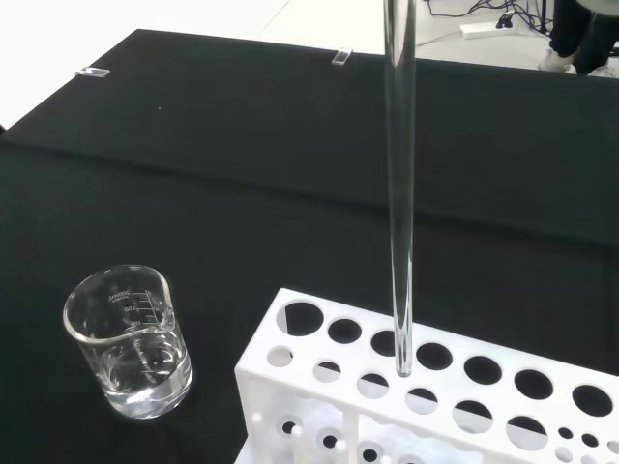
Query: Tell me the distance from the viewpoint to the white rack located at 434,406.
Result: It's roughly 0.341 m from the lens.
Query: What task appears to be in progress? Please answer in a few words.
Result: Handling laboratory glassware at a rack
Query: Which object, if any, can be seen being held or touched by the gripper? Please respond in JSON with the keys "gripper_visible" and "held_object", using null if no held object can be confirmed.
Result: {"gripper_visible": false, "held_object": null}
Query: How much farther away does the point at 188,229 sit than the point at 546,384?
Result: 0.231 m behind.
Query: I want to know how far the point at 246,181 is from the camera.
Result: That's 0.647 m.
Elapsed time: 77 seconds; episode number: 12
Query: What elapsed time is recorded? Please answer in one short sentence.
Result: The recorded elapsed time is 77 seconds.
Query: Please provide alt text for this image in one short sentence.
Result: A glass beaker and a white rack with round holes stand on a black surface, with a clear glass rod or tube above the rack.
